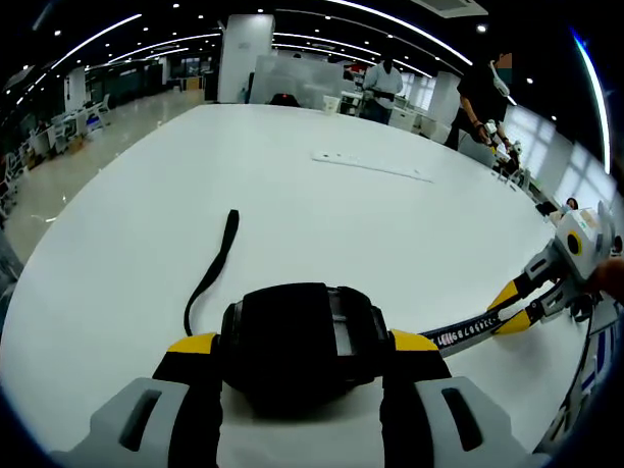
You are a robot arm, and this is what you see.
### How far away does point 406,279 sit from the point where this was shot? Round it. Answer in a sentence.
In camera coordinates, point 406,279 has a depth of 22 centimetres.

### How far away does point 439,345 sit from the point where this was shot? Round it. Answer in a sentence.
In camera coordinates, point 439,345 has a depth of 15 centimetres.

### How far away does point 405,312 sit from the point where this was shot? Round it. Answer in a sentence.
In camera coordinates, point 405,312 has a depth of 19 centimetres.

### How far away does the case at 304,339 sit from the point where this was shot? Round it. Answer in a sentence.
In camera coordinates, the case at 304,339 has a depth of 7 centimetres.

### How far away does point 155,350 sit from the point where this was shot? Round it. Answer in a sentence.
In camera coordinates, point 155,350 has a depth of 12 centimetres.

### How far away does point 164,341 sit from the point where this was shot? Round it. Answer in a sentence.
In camera coordinates, point 164,341 has a depth of 13 centimetres.

